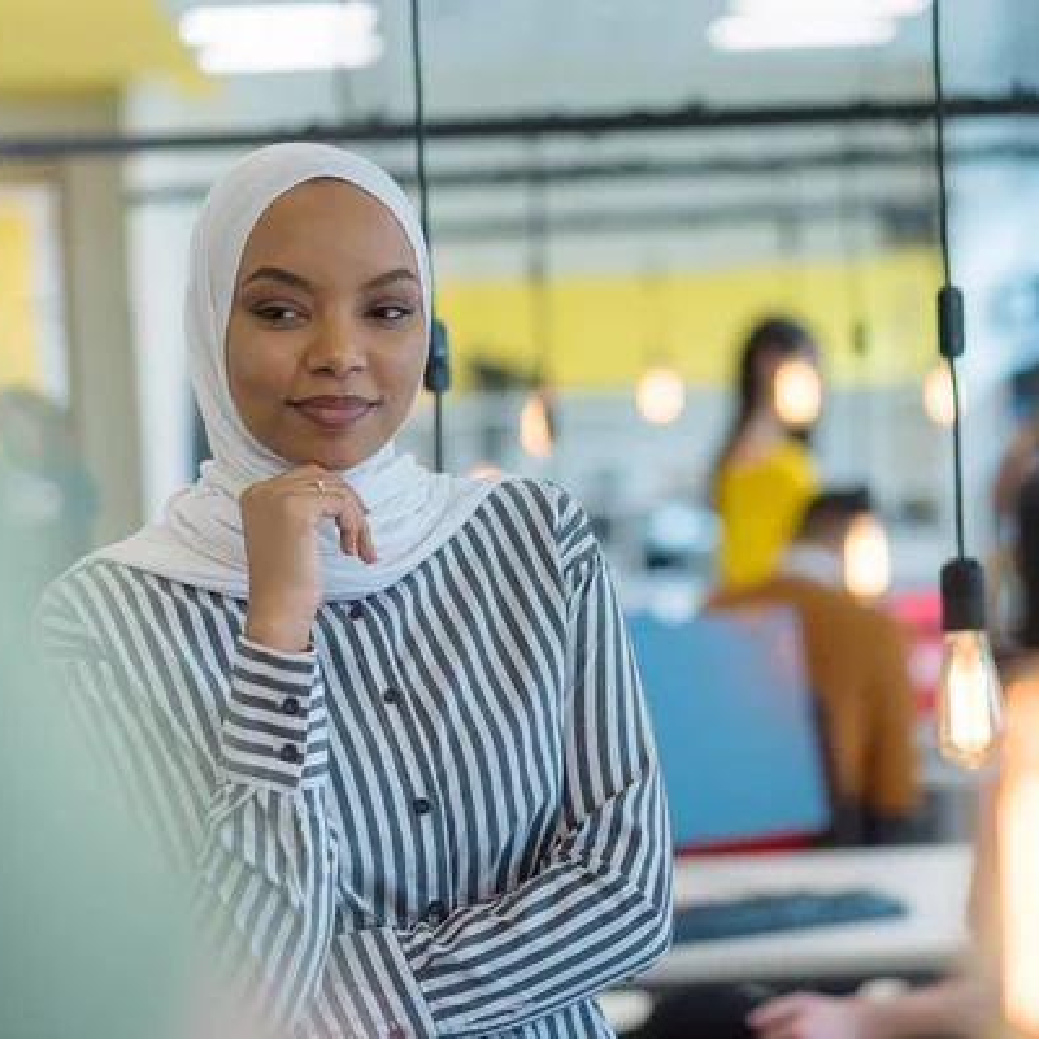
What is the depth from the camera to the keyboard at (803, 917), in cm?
342.0
